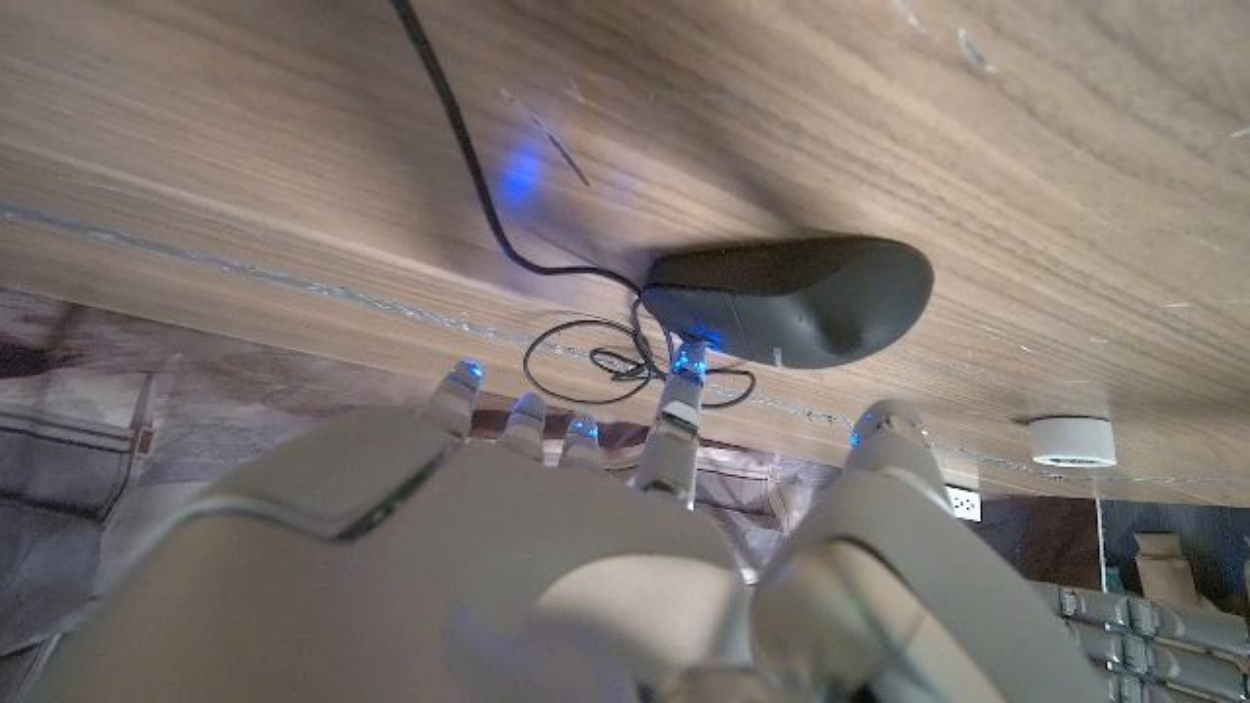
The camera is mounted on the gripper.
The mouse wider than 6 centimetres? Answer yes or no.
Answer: no
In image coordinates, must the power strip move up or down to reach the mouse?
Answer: up
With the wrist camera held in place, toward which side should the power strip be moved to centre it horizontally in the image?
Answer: left
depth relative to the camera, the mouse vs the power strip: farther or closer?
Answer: closer
